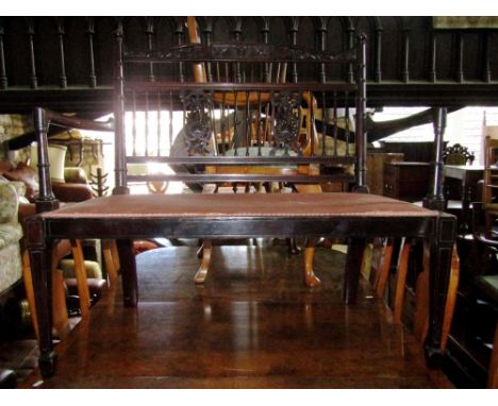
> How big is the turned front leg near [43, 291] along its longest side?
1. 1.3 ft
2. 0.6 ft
1.
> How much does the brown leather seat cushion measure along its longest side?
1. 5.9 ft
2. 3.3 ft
2.
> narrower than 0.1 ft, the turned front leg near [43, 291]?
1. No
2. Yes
1.
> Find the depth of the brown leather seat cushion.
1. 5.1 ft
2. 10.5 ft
1.
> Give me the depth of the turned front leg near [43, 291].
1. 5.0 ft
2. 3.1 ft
1.
